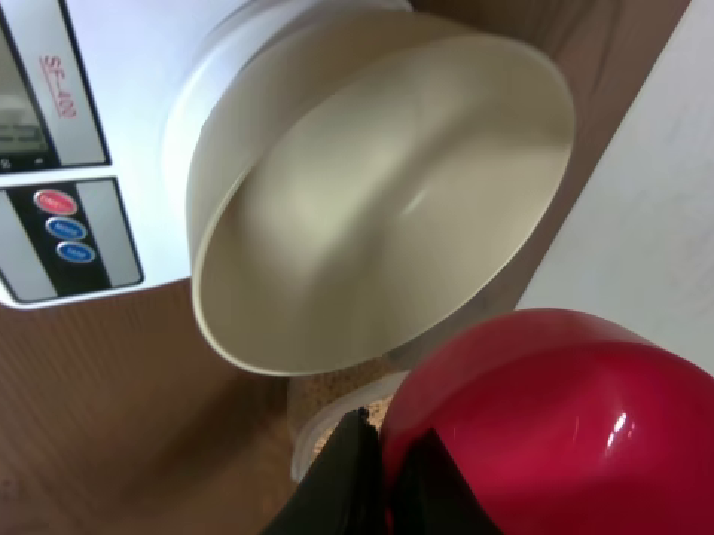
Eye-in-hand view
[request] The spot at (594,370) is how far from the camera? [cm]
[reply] 10 cm
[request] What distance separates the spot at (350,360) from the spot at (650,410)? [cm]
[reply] 16 cm
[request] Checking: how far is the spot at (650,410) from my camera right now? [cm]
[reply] 10 cm
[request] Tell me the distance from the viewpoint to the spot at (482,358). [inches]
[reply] 3 in
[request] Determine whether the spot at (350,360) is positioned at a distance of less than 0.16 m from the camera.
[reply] no
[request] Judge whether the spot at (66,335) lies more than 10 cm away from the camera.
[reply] yes
